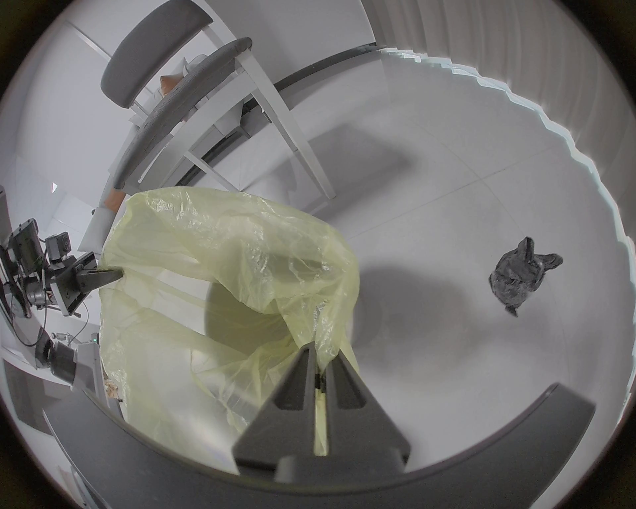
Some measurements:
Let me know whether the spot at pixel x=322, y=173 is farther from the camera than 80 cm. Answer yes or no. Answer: no
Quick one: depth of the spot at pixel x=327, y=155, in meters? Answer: 0.591 m
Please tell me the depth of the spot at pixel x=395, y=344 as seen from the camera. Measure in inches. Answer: 12.4 in
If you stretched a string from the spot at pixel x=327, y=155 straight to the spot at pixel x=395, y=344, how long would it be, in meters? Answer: 0.636 m
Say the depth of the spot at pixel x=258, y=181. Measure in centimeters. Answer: 71.7 cm
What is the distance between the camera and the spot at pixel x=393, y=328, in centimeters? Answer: 32.7 cm
